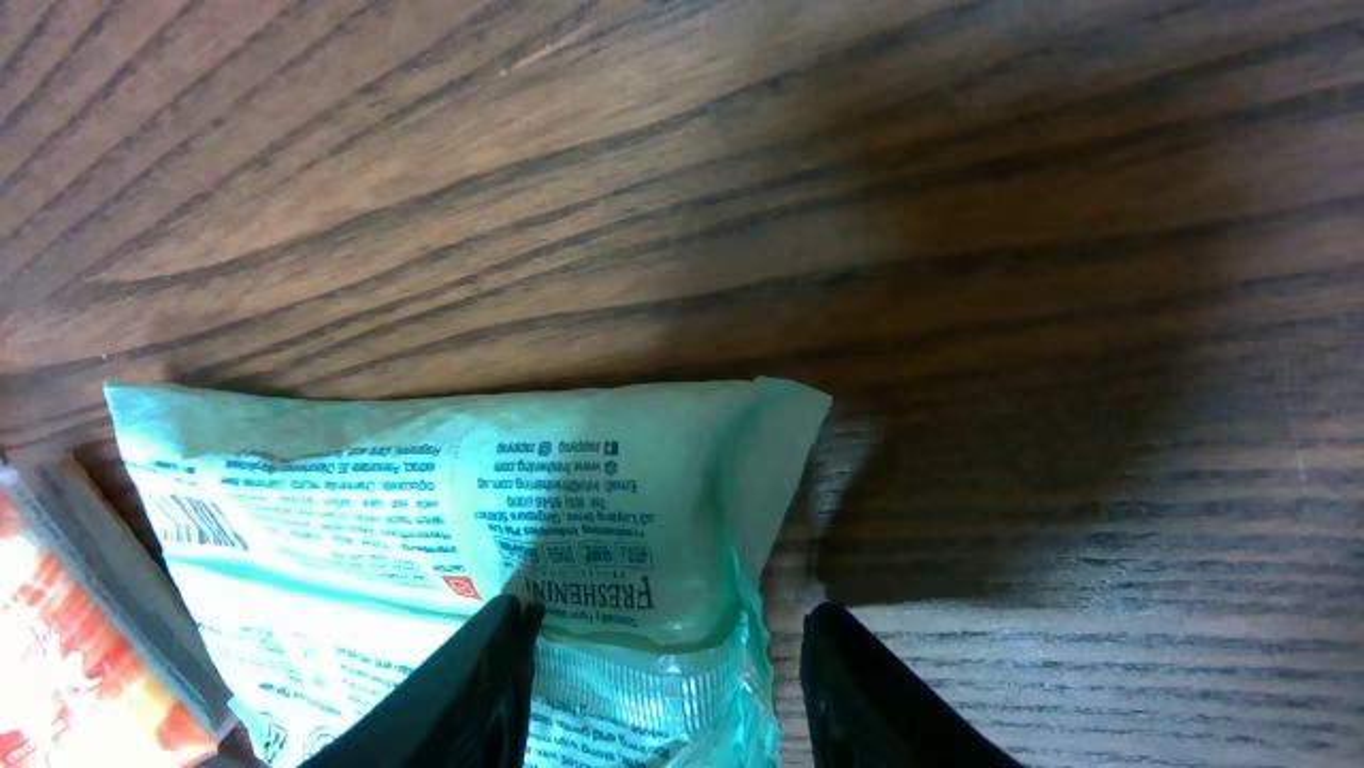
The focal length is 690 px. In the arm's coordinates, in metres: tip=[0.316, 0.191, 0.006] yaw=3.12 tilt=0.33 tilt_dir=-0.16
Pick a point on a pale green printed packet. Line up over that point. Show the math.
Pale green printed packet: at (352, 515)
Going straight down, the gripper lands at: (675, 634)
Gap right in the picture ~ -0.049 m
Gap up in the picture ~ 0.011 m
Picture right, in the arm's axes = (cos(yaw), sin(yaw)) = (cos(3.12), sin(3.12)) = (-1.000, 0.022)
Picture up, in the arm's axes = (-sin(yaw), cos(yaw)) = (-0.022, -1.000)
Move = gap right * picture right + gap up * picture up = -0.049 * (-1.000, 0.022) + 0.011 * (-0.022, -1.000) = (0.049, -0.012) m
Target = tip + move = (0.316, 0.191) + (0.049, -0.012) = (0.365, 0.179) m
Length of the move = sqrt(0.049**2 + (-0.012)**2) = 0.050 m
Lined up before moving (within 0.02 m)? 0.050 >= 0.02, so no
